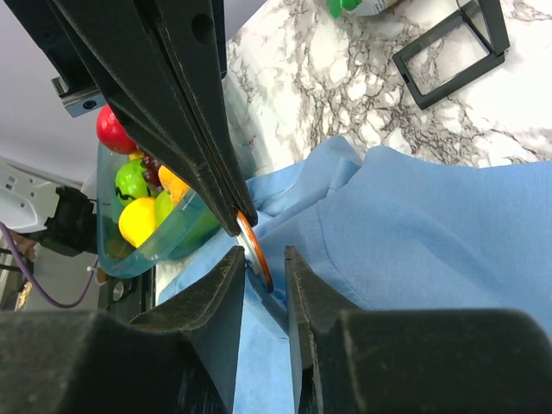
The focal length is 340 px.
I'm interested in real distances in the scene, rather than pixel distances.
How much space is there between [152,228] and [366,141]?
0.277m

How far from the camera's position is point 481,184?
0.775 ft

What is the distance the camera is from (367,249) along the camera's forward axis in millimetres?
183

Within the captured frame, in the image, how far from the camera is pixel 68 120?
27.04 inches

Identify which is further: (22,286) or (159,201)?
(22,286)

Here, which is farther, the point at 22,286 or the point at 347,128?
the point at 22,286

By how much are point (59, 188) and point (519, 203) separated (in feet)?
1.722

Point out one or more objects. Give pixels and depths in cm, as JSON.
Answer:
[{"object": "brooch", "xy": [257, 253], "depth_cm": 14.2}]

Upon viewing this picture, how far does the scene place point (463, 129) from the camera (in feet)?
0.866

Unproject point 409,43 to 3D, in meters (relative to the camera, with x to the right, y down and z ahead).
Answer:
(0.122, -0.154, 0.313)

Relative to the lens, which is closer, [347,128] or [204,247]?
[347,128]

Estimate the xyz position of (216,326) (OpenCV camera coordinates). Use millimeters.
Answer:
(-15, 29, 84)

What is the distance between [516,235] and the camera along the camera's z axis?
0.701 ft

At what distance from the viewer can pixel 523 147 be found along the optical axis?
0.232 metres

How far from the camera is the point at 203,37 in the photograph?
0.375ft

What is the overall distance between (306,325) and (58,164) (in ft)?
2.907

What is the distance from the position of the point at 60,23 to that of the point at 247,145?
33.6 cm

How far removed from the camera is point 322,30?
0.421 m
